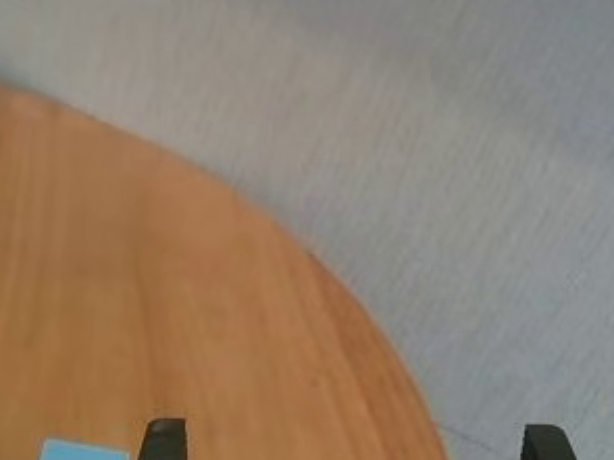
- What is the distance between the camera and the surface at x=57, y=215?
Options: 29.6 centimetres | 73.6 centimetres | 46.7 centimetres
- 46.7 centimetres
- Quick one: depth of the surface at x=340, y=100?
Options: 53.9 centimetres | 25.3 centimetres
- 53.9 centimetres
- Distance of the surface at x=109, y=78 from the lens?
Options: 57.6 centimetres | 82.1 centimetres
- 57.6 centimetres
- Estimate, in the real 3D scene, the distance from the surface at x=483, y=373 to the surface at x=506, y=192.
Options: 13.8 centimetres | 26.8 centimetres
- 13.8 centimetres
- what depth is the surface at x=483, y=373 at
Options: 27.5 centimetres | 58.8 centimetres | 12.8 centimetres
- 58.8 centimetres
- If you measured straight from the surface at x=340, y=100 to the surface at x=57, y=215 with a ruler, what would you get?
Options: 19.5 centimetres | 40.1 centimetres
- 19.5 centimetres
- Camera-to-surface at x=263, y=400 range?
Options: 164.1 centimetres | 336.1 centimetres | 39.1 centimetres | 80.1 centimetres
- 39.1 centimetres
